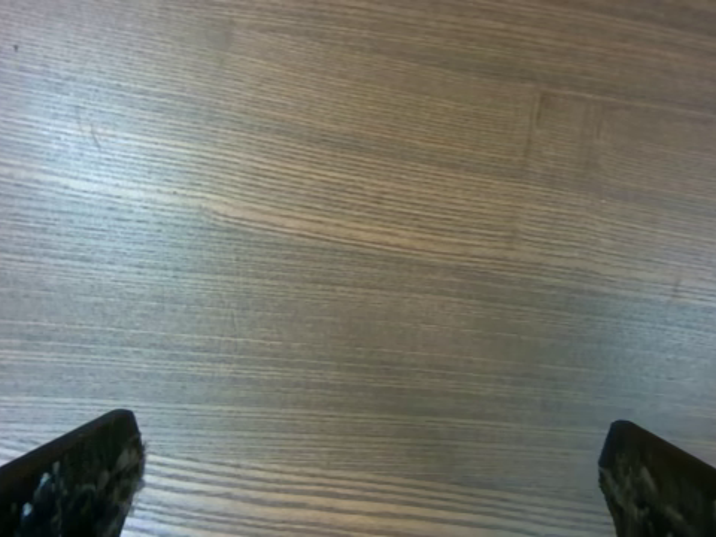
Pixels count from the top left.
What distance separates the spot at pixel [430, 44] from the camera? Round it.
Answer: 25cm.
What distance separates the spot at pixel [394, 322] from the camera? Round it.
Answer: 26cm.
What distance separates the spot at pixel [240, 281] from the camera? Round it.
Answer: 25cm.
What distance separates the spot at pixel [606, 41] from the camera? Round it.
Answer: 26cm.
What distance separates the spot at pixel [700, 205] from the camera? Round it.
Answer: 27cm.
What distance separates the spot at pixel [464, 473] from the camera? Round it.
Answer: 26cm.
